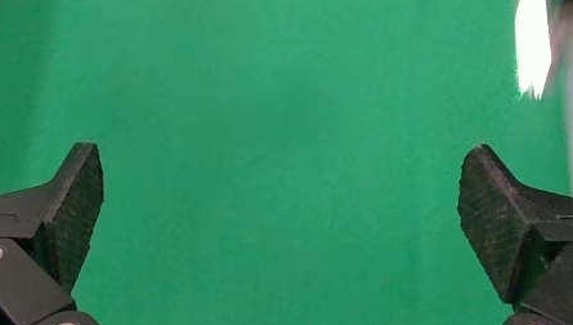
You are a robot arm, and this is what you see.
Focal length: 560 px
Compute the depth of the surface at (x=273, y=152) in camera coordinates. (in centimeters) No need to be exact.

Maybe 35 cm.

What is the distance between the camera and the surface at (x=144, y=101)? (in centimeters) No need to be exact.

34 cm from the camera.

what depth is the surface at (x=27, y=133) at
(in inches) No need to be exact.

Looks like 13 in.

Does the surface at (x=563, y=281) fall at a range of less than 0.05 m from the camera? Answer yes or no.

No

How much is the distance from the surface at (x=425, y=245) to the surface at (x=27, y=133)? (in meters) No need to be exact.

Close to 0.25 m.

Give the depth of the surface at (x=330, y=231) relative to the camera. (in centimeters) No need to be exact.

34 cm or so.

